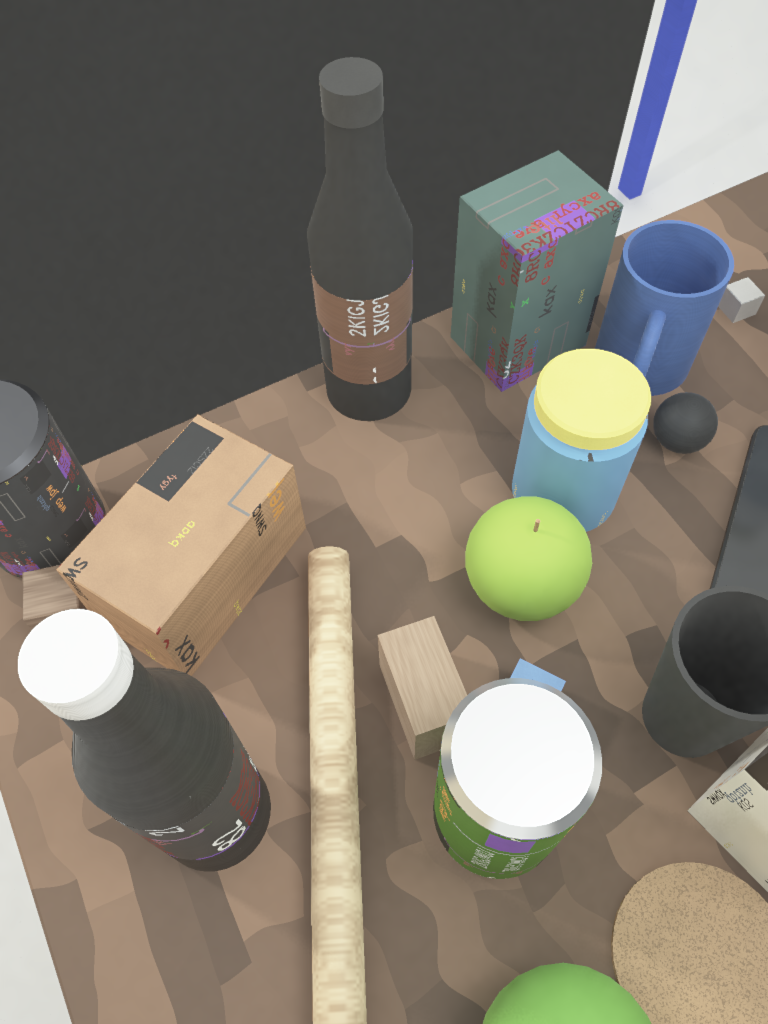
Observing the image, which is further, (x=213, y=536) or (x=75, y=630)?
(x=213, y=536)

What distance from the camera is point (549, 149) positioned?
1.045 metres

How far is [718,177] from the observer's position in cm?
186.1

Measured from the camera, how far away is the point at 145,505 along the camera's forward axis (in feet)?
1.538

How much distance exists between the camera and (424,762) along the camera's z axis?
468 millimetres

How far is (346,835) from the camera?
0.427 meters

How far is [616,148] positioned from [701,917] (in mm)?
967

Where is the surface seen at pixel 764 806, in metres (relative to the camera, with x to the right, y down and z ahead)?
(0.169, 0.131, 0.380)

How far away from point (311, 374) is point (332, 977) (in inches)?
14.95

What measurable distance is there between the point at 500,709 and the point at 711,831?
0.554 feet

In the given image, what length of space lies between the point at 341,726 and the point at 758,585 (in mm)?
261

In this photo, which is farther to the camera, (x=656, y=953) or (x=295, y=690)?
(x=295, y=690)

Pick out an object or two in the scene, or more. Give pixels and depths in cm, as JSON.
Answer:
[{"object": "ball", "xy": [685, 423], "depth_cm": 53.6}, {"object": "bottle", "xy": [361, 251], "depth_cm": 46.0}]

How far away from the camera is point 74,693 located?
0.826 feet

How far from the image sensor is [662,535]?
536 mm

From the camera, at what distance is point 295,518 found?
521mm

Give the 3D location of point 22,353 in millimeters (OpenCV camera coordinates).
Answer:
(-377, -165, 892)
